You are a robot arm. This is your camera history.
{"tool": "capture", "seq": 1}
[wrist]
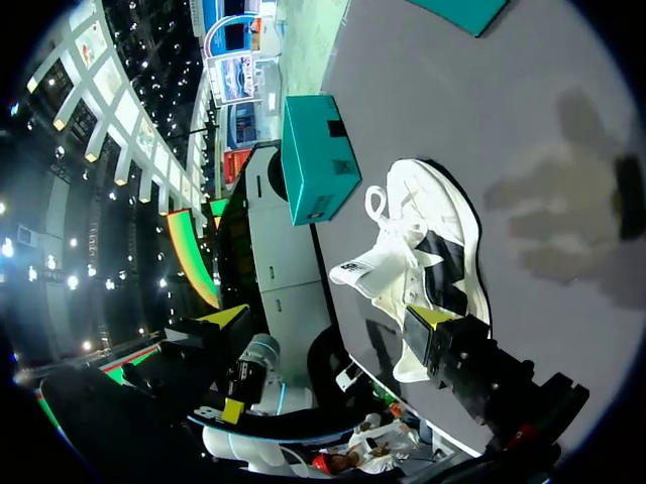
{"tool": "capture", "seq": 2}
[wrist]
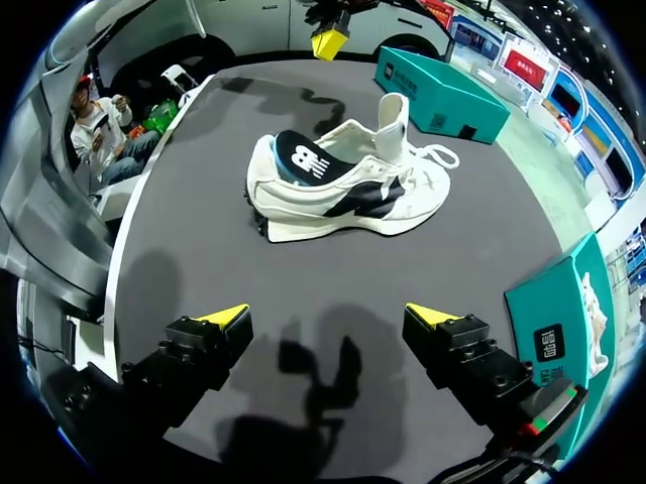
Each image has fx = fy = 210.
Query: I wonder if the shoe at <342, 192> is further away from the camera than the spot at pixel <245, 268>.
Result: nope
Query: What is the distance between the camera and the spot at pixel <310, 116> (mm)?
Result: I'd say 431 mm.
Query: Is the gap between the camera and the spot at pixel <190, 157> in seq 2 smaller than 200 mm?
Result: nope
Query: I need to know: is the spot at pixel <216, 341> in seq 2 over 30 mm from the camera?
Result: yep
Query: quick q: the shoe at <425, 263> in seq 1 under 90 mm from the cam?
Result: nope
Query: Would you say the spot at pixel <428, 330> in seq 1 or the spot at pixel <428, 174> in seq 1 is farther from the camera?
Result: The spot at pixel <428, 174> in seq 1, by depth.
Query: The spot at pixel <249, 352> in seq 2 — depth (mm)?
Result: The depth is 201 mm.
